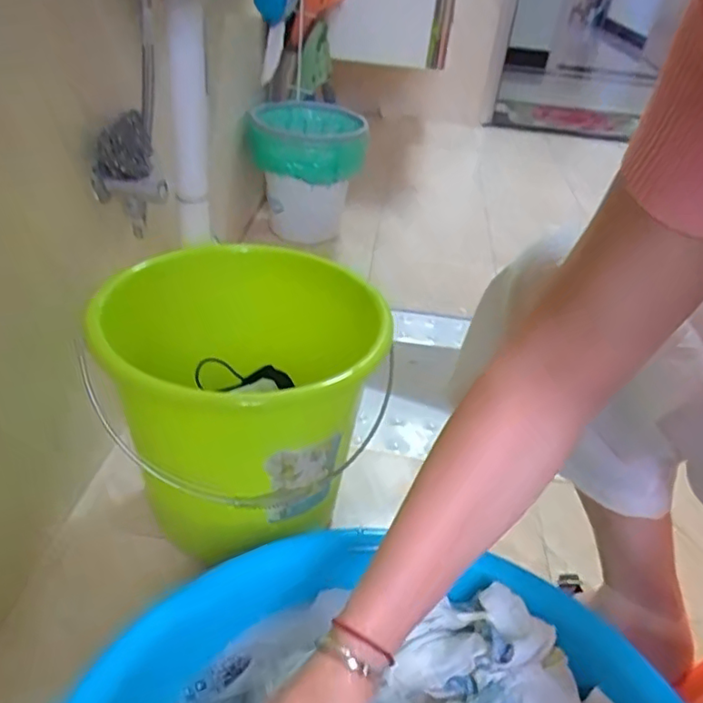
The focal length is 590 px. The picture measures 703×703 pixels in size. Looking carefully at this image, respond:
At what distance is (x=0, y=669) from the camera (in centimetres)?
63.3

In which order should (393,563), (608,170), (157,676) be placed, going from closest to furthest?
1. (393,563)
2. (157,676)
3. (608,170)

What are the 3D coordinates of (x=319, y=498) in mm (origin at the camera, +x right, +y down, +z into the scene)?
(-36, 166, 667)

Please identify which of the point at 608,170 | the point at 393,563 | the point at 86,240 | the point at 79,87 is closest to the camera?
the point at 393,563

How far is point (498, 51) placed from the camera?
7.427 ft

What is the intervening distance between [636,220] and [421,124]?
1985mm

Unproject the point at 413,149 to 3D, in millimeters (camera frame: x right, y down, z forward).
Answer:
(222, -723, 2109)

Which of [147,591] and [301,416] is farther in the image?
[147,591]

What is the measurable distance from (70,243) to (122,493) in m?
0.61

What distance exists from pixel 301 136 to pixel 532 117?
66.93 inches

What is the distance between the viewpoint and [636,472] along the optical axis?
0.53 metres

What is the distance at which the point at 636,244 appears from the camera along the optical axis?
0.31 m

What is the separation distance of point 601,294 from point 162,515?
541mm

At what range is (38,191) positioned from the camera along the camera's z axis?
0.94 meters

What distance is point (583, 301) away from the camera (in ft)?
1.11

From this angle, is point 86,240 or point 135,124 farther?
point 86,240

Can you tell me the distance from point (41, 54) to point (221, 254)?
26.6cm

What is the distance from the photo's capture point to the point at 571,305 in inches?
13.47

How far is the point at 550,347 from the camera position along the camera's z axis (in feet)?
1.16

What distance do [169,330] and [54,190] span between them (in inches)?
16.23

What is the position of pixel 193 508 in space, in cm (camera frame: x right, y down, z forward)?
(-17.2, 17.0, 64.1)

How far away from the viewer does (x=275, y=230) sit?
145.1 cm

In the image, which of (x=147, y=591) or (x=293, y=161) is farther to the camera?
(x=293, y=161)
